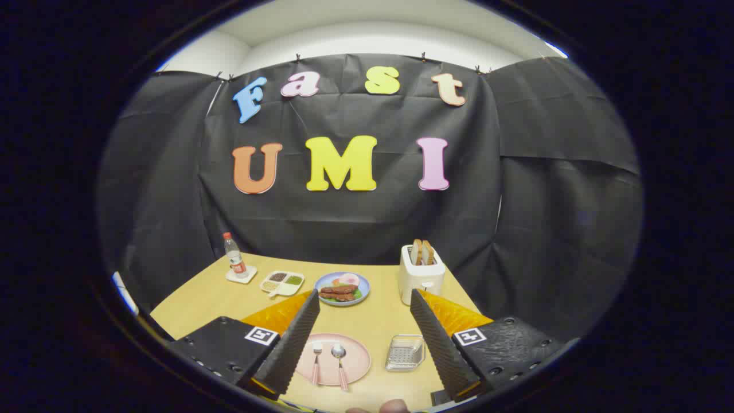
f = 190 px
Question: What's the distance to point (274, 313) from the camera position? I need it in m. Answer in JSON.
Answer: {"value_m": 0.090}

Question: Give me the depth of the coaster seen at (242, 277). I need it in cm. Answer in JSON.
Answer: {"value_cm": 54.6}

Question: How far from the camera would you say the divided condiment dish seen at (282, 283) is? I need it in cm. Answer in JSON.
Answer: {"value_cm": 57.1}

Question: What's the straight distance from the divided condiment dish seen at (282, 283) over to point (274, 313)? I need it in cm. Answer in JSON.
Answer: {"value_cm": 59.5}

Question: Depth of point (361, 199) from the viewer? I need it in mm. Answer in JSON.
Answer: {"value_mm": 854}

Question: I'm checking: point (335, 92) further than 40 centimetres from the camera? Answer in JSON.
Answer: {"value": true}

